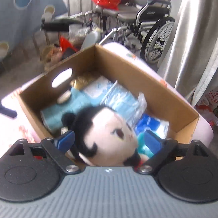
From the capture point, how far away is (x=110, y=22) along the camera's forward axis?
1.192m

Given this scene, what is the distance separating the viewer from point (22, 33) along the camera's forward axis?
876 millimetres

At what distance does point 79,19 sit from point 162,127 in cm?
89.7

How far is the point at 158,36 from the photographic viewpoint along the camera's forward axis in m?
0.893

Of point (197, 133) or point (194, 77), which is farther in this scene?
point (194, 77)

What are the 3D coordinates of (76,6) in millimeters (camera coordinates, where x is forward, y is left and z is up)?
(1066, 382, 1183)

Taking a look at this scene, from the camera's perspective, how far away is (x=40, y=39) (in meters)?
1.163

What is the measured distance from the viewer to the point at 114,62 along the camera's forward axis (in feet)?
1.216

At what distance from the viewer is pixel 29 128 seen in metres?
0.344

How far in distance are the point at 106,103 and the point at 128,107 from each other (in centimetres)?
6.7

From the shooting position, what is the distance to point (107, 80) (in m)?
0.419

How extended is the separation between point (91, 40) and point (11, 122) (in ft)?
2.245

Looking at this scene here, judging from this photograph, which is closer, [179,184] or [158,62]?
[179,184]

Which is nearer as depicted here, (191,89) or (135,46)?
(191,89)

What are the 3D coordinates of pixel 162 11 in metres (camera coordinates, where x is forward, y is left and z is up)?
(0.751, -0.460, 0.825)

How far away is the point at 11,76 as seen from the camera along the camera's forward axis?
1.085 metres
